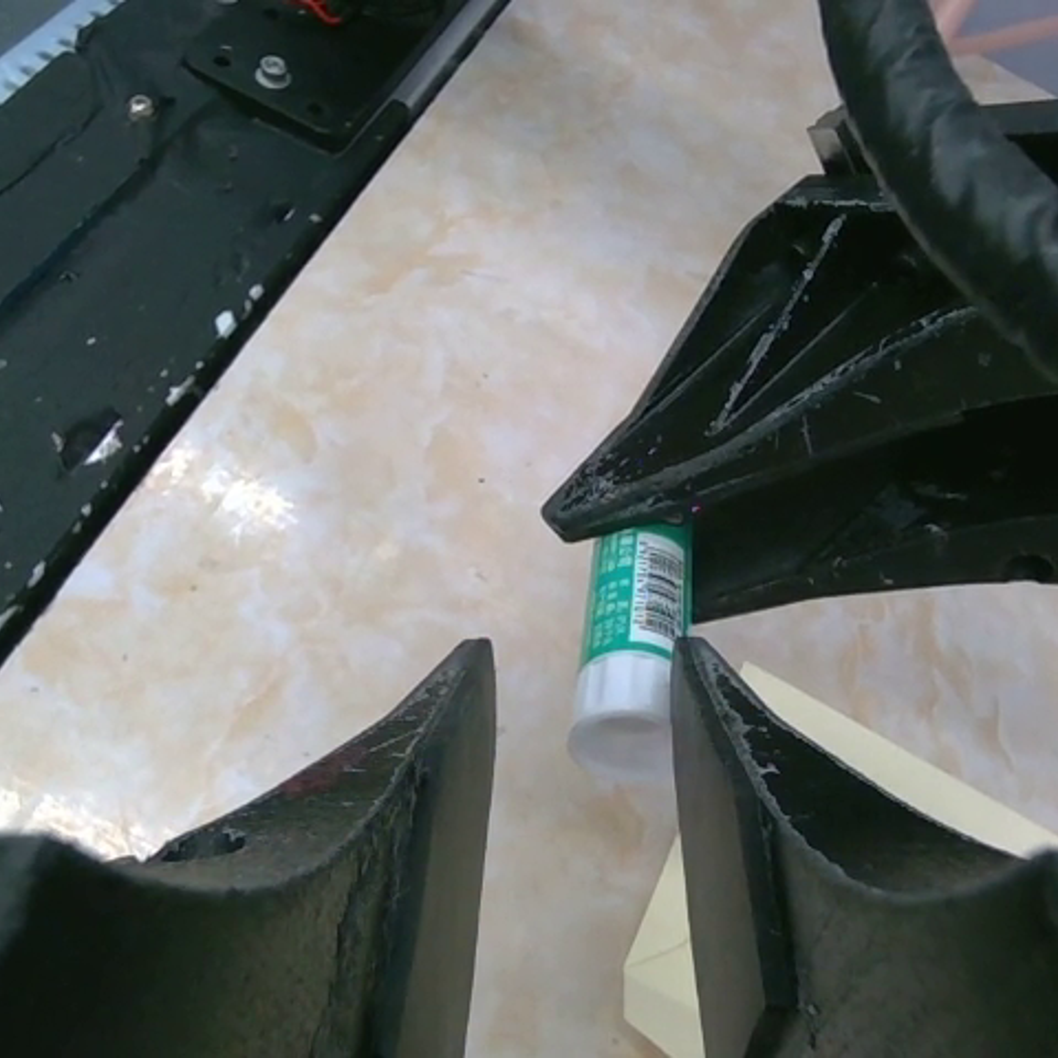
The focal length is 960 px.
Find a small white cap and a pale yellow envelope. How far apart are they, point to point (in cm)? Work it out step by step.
Small white cap: pixel (618, 732), depth ~ 15.0 cm
Pale yellow envelope: pixel (657, 970), depth ~ 27.5 cm
Difference in the image plane ~ 9.6 cm
Depth difference = 27.5 - 15.0 = 12.5 cm
Straight-line distance = sqrt(difference in the image plane**2 + depth difference**2) = sqrt(9.6**2 + 12.5**2) = 15.8 cm
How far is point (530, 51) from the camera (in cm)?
45.8
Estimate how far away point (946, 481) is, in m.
0.172
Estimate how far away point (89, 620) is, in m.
0.271
